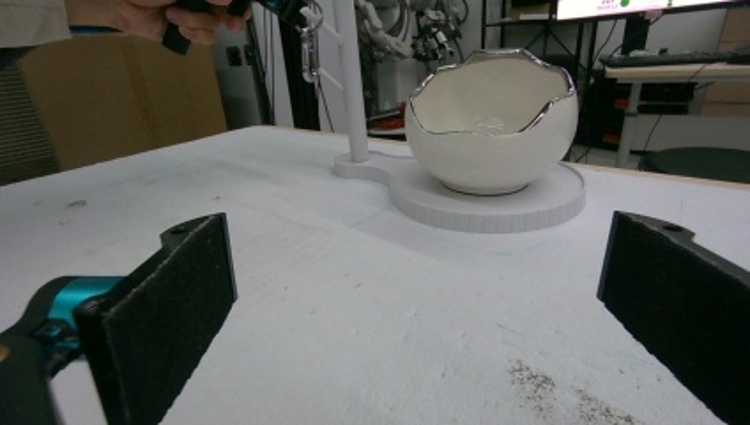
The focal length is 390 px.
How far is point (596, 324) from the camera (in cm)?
18.5
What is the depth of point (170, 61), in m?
1.831
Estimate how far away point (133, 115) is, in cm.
177.5
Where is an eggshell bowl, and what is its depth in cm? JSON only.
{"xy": [492, 108], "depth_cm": 34.8}
